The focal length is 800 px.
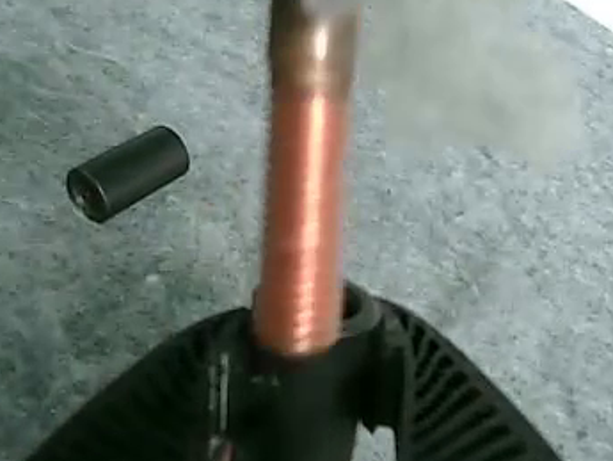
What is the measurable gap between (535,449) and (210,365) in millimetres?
44

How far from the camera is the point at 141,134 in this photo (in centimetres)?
25.0

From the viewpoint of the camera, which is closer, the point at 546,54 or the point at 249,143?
the point at 249,143

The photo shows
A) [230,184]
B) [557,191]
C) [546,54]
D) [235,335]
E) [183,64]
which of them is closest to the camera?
[235,335]

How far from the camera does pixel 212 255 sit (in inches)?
9.65

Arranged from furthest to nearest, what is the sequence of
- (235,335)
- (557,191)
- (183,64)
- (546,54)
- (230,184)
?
(546,54) > (557,191) > (183,64) > (230,184) > (235,335)

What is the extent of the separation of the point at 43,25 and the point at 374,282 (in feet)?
0.481

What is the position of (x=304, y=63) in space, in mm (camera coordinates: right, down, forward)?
(0, -20, 96)

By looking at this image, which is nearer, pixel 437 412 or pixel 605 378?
pixel 437 412

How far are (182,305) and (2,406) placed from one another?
53mm

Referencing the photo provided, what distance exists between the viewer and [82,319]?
21.8cm

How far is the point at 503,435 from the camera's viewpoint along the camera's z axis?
97 millimetres

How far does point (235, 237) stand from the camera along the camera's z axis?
0.253 metres

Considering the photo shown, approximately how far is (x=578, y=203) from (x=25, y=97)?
213mm

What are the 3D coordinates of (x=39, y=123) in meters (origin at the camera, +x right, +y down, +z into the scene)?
(-0.083, -0.034, 0.255)

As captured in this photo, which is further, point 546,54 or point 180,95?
point 546,54

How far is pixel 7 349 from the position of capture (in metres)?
0.206

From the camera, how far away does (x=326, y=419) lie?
0.388 ft

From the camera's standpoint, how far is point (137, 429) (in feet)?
0.319

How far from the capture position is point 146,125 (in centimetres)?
27.0

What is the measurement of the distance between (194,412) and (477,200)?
0.721ft

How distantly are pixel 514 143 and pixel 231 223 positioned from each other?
0.142 m

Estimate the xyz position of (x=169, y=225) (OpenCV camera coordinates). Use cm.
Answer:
(-4.2, -0.2, 24.7)
